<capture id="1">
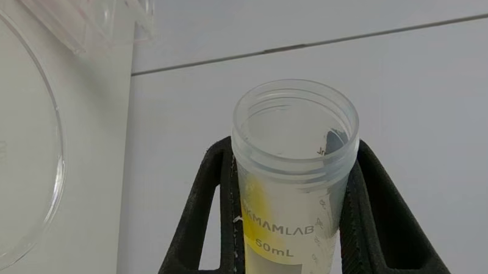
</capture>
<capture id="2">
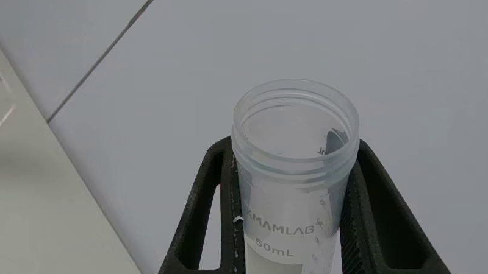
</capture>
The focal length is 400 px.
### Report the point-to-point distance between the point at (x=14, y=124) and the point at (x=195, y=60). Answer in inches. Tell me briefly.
Around 8.0in.

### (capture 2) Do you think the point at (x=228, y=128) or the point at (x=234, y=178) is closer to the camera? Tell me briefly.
The point at (x=234, y=178) is in front.

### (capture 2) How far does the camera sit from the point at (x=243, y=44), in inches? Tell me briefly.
It's roughly 14.4in from the lens.

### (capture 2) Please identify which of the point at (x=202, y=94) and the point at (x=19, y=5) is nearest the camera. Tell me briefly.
The point at (x=202, y=94), I think.

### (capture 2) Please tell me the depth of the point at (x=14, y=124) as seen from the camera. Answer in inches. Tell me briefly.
Approximately 16.4in.

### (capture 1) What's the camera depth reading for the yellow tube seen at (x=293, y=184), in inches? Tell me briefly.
Looks like 4.0in.

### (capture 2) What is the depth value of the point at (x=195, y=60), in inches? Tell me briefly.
15.2in or so.

